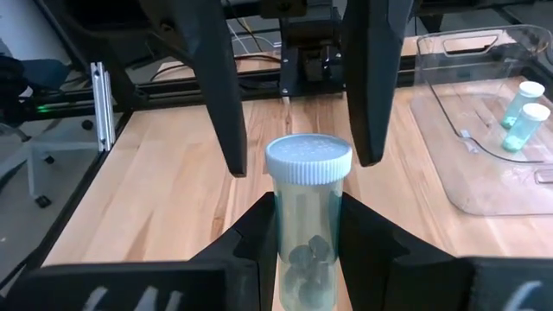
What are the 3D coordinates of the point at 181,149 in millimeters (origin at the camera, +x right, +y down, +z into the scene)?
(-166, -9, 458)

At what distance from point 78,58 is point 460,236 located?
293.0 cm

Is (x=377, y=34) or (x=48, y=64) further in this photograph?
(x=48, y=64)

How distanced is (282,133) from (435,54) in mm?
286

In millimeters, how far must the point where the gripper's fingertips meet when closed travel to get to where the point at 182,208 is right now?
310

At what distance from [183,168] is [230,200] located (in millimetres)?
104

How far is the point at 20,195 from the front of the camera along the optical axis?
154.3 centimetres

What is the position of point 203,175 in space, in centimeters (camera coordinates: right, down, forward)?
(-11.6, 3.0, 41.4)

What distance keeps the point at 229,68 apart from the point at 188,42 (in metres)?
0.015

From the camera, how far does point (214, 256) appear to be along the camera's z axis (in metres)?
0.060

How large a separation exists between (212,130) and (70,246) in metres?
0.256

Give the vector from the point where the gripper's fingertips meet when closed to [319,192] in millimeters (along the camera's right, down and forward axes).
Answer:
(1, -7, -26)

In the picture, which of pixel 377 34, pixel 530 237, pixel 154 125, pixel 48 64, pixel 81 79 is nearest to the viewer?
pixel 377 34

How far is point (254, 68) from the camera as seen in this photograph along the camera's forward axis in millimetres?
601

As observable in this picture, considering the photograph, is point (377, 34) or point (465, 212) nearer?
point (377, 34)

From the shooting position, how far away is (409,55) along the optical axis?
0.529 m

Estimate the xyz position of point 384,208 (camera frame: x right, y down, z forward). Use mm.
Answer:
(125, 65, 342)

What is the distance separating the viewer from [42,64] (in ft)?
4.664

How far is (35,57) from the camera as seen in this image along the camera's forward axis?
82.87 inches

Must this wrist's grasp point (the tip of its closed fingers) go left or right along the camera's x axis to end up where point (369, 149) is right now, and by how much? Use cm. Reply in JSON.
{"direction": "right", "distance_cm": 1.9}

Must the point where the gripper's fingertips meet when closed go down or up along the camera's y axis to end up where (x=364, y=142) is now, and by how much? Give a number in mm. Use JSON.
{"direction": "up", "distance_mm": 23}

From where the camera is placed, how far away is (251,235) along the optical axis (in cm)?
7.0

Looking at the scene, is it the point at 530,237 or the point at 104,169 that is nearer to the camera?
the point at 530,237

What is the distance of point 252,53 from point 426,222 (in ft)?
1.676

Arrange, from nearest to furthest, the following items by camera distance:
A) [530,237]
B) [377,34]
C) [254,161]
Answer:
[377,34] → [530,237] → [254,161]

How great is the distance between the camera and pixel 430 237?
1.016ft

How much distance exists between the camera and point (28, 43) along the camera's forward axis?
2.057 m
